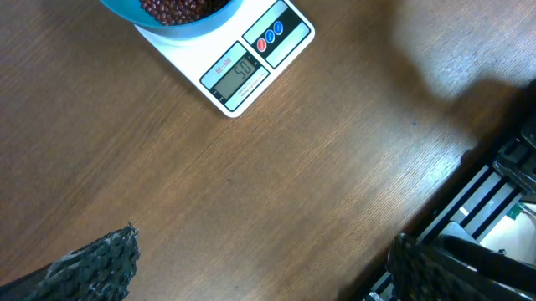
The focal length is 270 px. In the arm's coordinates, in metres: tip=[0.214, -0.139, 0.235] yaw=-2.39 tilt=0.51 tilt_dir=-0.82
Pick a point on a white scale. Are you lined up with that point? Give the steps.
White scale: at (233, 59)
Where the gripper would land: (267, 188)
Offset right in the picture ≈ -0.042 m
Offset up in the picture ≈ 0.154 m
Picture right, in the arm's axes = (cos(yaw), sin(yaw)) = (cos(-2.39), sin(-2.39)) = (-0.731, -0.683)
Picture up, in the arm's axes = (-sin(yaw), cos(yaw)) = (0.683, -0.731)
Move = offset right × picture right + offset up × picture up = -0.042 × (-0.731, -0.683) + 0.154 × (0.683, -0.731) = (0.136, -0.084) m
Goal = tip + move = (0.214, -0.139) + (0.136, -0.084) = (0.350, -0.223) m
Length of the move = √(0.136² + (-0.084)²) = 0.160 m
Lined up (within 0.02 m)? 0.160 ≥ 0.02, so no
